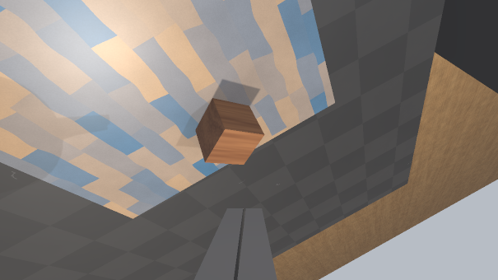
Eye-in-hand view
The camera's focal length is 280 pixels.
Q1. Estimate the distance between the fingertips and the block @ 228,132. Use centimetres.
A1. 9.6 cm

